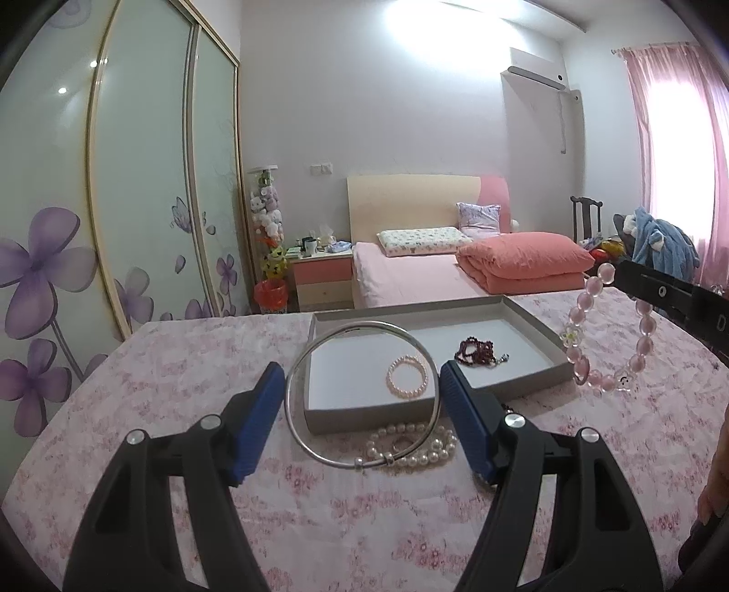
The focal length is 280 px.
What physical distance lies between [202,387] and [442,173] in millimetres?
2429

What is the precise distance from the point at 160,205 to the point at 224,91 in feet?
4.140

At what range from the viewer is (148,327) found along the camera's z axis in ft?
1.544

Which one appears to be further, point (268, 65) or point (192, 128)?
point (268, 65)

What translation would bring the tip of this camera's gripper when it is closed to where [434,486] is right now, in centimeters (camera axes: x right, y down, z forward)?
(5.8, 11.9, 5.4)

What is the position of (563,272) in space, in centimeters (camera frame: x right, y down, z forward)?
(105.0, -13.2, 119.1)

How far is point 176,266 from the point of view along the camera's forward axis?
1160 mm

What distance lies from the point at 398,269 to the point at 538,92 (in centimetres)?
262.4

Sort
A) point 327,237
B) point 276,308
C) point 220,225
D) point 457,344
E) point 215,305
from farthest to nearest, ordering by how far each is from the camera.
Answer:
point 327,237 > point 276,308 > point 220,225 > point 215,305 > point 457,344

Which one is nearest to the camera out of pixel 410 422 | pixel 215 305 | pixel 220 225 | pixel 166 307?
pixel 410 422

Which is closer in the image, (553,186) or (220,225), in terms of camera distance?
(220,225)

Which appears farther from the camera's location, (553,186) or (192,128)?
(553,186)

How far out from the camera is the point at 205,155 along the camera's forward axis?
1394 mm

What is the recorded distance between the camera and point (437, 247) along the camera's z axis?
1.915 meters

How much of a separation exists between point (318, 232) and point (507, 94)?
234.4 cm

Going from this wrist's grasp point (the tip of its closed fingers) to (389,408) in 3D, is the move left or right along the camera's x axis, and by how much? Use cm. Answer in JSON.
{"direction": "right", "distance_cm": 2.4}

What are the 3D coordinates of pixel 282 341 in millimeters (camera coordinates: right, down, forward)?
(-125, 68, 415)

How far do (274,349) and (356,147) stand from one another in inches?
84.11

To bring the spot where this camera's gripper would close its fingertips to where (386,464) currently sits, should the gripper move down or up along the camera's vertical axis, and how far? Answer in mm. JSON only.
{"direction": "down", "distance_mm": 108}

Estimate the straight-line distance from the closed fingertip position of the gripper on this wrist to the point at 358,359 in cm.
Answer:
23.5

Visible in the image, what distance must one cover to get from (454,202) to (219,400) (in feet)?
7.798

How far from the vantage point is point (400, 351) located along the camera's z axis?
1.222 ft

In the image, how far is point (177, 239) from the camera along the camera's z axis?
1178mm

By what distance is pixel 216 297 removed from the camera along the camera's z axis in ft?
5.053

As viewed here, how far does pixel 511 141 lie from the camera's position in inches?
84.20

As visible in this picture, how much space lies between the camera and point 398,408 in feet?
0.788

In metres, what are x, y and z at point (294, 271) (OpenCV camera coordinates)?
(-0.521, -0.193, 2.060)
